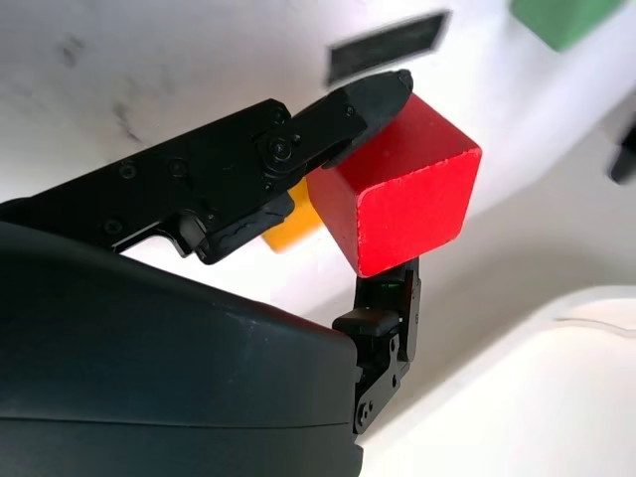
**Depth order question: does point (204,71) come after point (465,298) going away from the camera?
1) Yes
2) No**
2) No

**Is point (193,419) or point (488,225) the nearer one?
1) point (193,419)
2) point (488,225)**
1) point (193,419)

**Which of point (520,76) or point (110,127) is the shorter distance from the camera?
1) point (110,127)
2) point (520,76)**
1) point (110,127)

